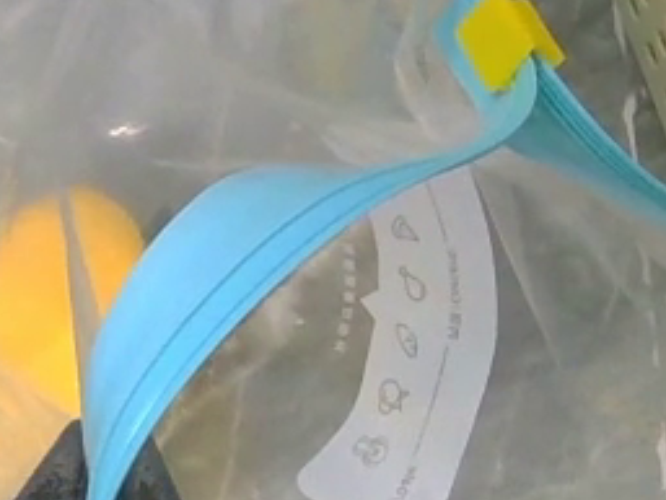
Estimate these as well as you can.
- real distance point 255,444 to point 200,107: 11.0 cm
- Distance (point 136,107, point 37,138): 3.5 cm
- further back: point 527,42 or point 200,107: Point 200,107
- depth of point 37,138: 36.4 cm
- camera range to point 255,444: 35.8 cm
